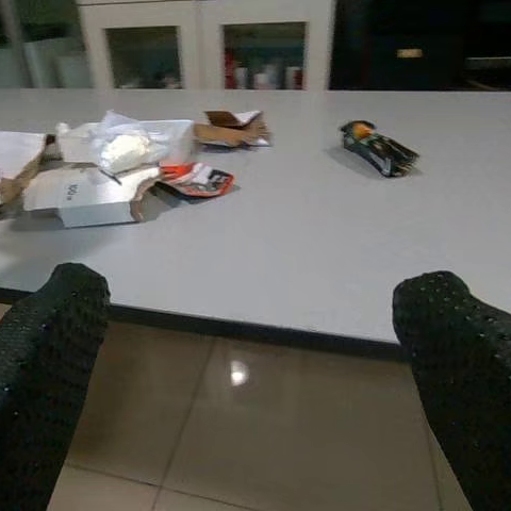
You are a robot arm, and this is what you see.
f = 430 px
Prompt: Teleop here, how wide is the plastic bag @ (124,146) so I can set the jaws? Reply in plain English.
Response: Best guess: 69 mm.

